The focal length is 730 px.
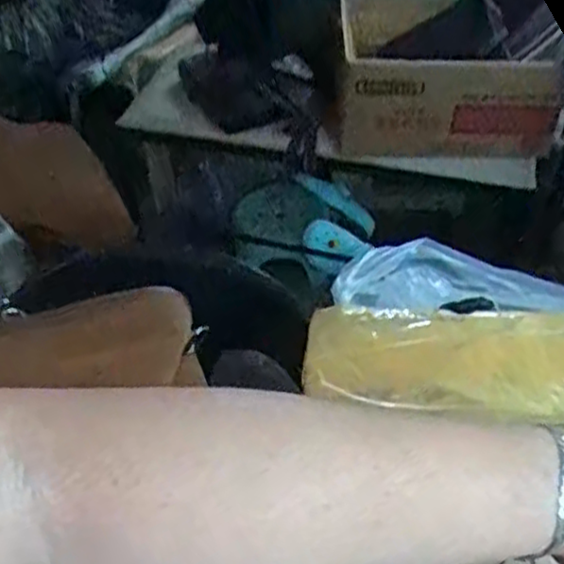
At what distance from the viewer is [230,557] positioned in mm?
216

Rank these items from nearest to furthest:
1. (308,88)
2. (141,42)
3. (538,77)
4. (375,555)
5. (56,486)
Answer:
(56,486), (375,555), (538,77), (308,88), (141,42)

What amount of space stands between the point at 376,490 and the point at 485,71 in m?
1.100

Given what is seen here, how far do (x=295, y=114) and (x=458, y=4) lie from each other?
0.379 meters

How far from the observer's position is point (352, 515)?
224 millimetres

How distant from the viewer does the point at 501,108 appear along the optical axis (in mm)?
1236

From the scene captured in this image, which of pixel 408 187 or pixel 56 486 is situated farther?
pixel 408 187

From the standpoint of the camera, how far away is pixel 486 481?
0.241 metres

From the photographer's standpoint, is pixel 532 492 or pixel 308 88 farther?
pixel 308 88

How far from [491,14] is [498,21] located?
1.6 cm

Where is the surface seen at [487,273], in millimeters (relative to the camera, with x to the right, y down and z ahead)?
(173, -7, 616)

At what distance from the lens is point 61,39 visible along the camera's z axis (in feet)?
6.327

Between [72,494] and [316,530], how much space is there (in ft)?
0.247

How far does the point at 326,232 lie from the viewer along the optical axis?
5.798 feet

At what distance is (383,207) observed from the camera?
2.129 metres

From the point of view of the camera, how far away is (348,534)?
226 mm

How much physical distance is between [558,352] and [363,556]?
34.6 centimetres

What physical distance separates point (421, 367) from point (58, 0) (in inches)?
60.31

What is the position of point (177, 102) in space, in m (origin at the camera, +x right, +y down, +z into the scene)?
(-0.229, -0.392, 1.597)

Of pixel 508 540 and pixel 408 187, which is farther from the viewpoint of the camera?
pixel 408 187

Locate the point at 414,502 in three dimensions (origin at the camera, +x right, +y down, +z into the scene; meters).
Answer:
(0.042, 0.070, 0.229)

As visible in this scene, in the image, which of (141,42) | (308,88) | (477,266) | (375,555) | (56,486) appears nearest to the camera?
(56,486)

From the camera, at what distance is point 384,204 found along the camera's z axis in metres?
2.118
